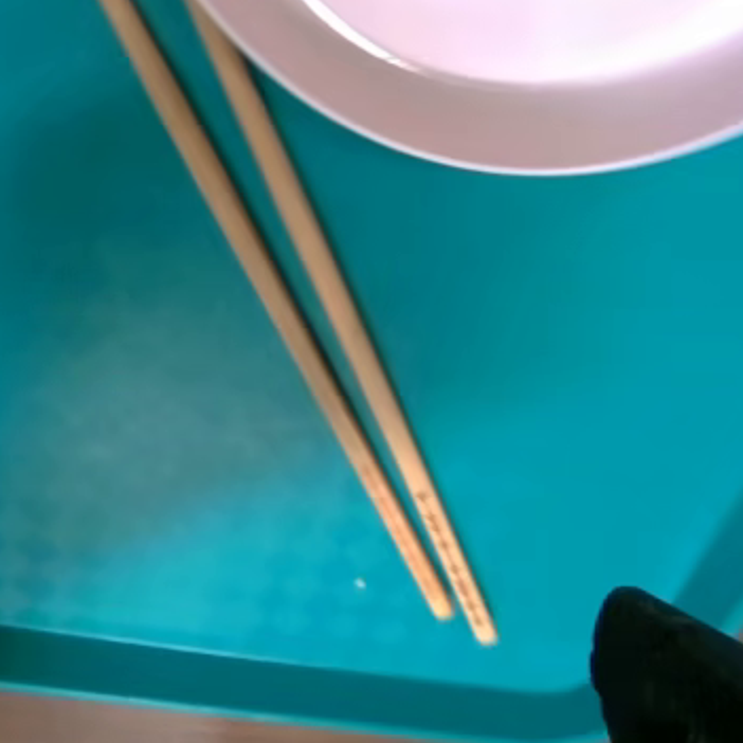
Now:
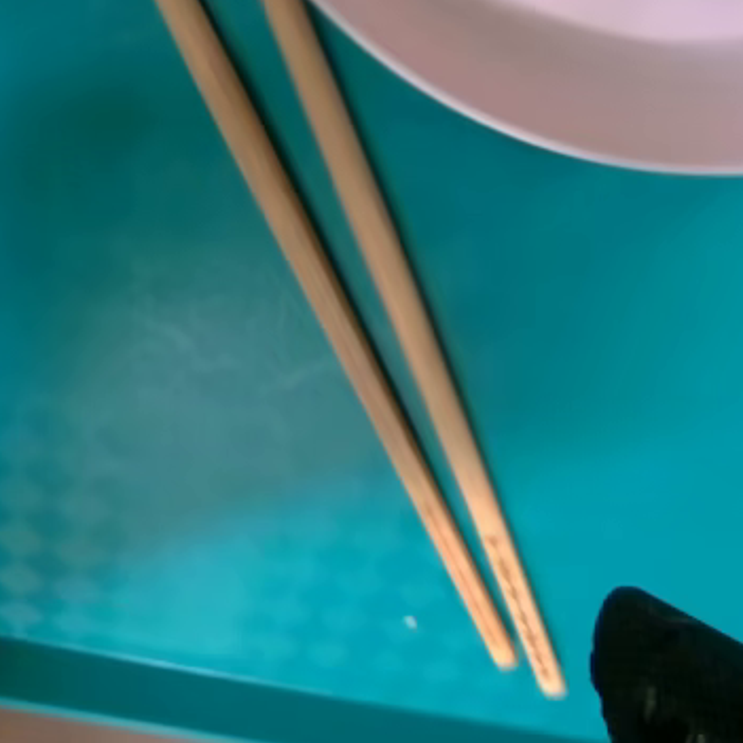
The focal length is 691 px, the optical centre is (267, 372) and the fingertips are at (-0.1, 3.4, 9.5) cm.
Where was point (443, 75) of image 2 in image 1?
[348, 107]
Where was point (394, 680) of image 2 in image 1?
[351, 643]
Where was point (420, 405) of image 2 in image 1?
[353, 379]
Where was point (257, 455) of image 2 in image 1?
[221, 437]
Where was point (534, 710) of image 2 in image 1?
[473, 661]
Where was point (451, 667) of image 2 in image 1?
[399, 625]
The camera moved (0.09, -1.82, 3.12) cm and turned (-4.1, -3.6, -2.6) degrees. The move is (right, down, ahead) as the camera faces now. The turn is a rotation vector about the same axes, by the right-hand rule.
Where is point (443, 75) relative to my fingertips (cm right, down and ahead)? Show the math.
In image 1: (348, 107)
Lens distortion: small
With the camera's turn undone = (348, 107) rotated by (4.1, 3.6, 2.6) degrees = (409, 51)
Shift in x = 409 − 443 = -34 px
Pixels from centre = 409 − 267 = 142 px
Depth = (focal length × move right − pixels from centre × move ahead) / shift = (691 × 0.09 − 142 × 3.12) / (-34) = (62.19 − 443.04) / (-34) = -380.85 / (-34) = 11.2 cm
Right of the camera = (x − centre x) × depth / focal length = (443 − 267) × 11.2 / 691 = 2.9 cm
Down from the camera = (y − centre y) × depth / focal length = (75 − 372) × 11.2 / 691 = -4.8 cm
From the fingertips = (right, down, depth) − fingertips = (2.9, -4.8, 11.2) − (-0.1, 3.4, 9.5) = (3.0, -8.2, 1.7) cm
Between the fingers? no
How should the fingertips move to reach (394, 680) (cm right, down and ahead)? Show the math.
In image 1: (351, 643)
Lens distortion: small
With the camera's turn undone = (351, 643) rotated by (4.1, 3.6, 2.6) degrees = (382, 594)
Shift in y = 594 − 680 = -86 px
Pixels from centre = 594 − 372 = 222 px
Depth = (focal length × move down − pixels from centre × move ahead) / shift = (691 × (-1.82) − 222 × 3.12) / (-86) = (-1257.62 − 692.64) / (-86) = -1950.26 / (-86) = 22.7 cm
Right of the camera = (x − centre x) × depth / focal length = (394 − 267) × 22.7 / 691 = 4.2 cm
Down from the camera = (y − centre y) × depth / focal length = (680 − 372) × 22.7 / 691 = 10.1 cm
From the fingertips = (right, down, depth) − fingertips = (4.2, 10.1, 22.7) − (-0.1, 3.4, 9.5) = (4.3, 6.7, 13.2) cm
Between the fingers? no
